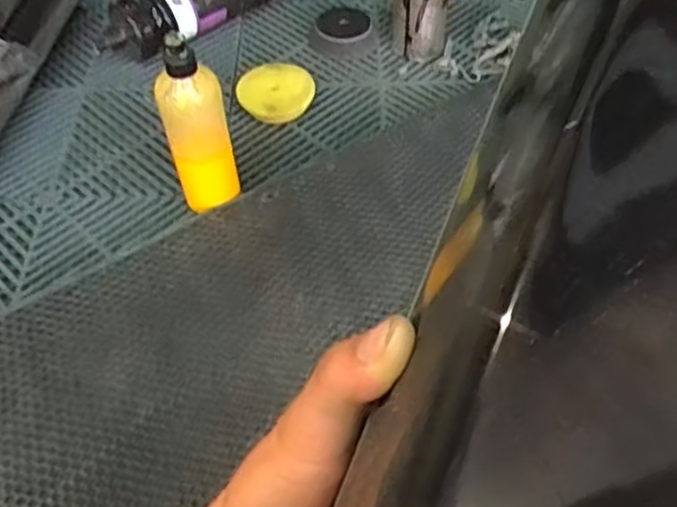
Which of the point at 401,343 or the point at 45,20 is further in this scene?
the point at 45,20

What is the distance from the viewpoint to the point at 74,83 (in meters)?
0.962

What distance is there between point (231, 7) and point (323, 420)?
0.896m

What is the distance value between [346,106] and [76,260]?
15.23 inches

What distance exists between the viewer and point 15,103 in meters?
0.935

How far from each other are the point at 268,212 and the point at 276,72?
241mm

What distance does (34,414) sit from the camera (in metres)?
0.649

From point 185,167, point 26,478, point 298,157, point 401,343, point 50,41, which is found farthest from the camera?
point 50,41

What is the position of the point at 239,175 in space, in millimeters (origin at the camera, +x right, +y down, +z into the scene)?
(-115, -91, 820)

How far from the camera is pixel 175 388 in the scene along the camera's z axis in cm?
66.8

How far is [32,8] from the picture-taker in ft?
3.383

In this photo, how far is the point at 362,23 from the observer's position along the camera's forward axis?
985 millimetres

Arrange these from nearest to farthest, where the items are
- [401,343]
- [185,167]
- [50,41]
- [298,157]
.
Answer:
1. [401,343]
2. [185,167]
3. [298,157]
4. [50,41]

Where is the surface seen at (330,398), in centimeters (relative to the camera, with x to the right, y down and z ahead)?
(-0.2, 4.6, 21.9)

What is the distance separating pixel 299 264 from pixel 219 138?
157 millimetres

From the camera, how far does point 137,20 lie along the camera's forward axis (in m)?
0.945

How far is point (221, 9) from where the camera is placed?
1.005m

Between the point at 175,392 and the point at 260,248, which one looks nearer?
the point at 175,392

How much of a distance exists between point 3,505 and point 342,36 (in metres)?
0.707

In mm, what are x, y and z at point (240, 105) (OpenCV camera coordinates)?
(-124, -187, 894)

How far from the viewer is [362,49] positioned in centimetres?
97.6

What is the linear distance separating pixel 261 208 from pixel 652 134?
0.642 metres

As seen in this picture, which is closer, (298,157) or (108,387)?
(108,387)
